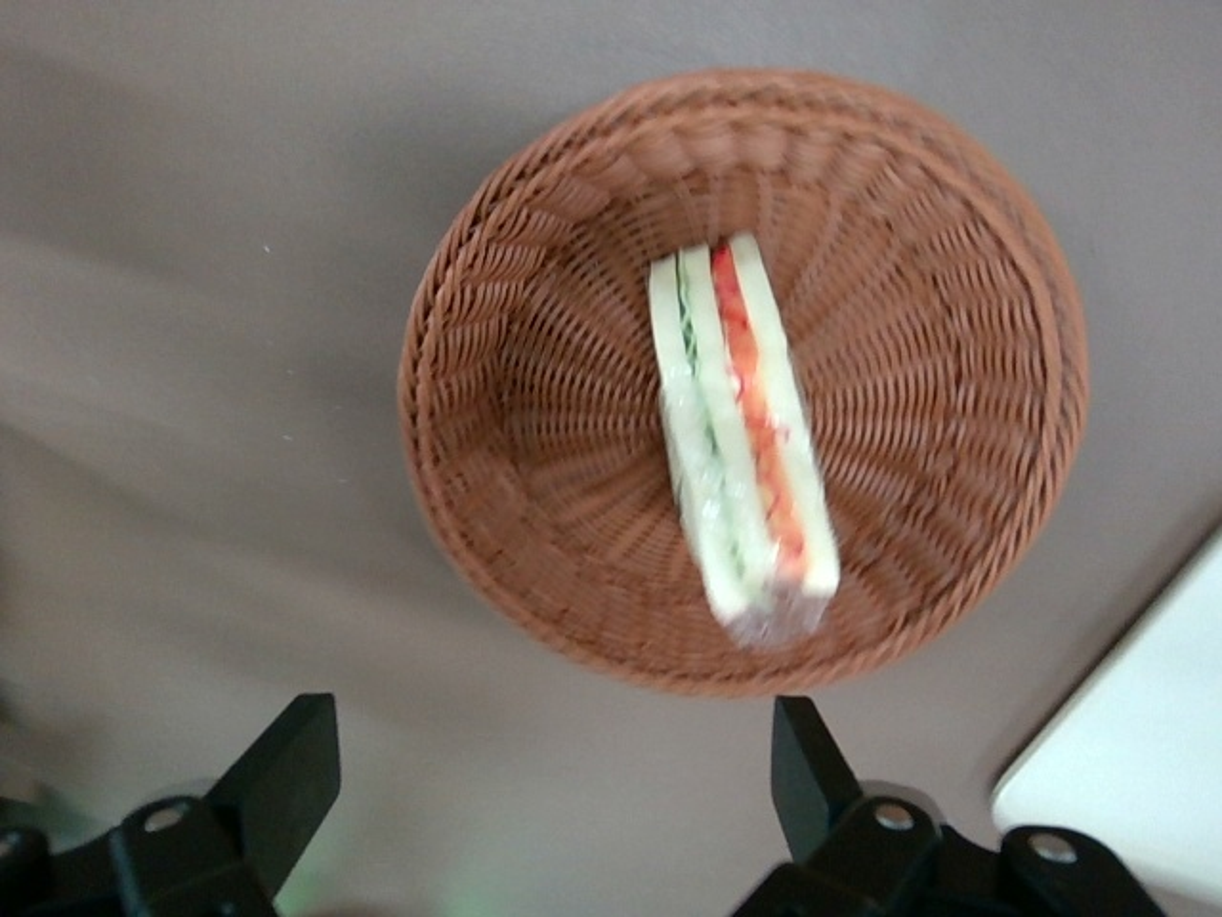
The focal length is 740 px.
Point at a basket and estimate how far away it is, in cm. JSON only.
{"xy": [930, 314], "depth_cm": 33.3}
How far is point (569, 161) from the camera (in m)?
0.27
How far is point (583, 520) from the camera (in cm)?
39.1
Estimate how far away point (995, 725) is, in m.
0.45
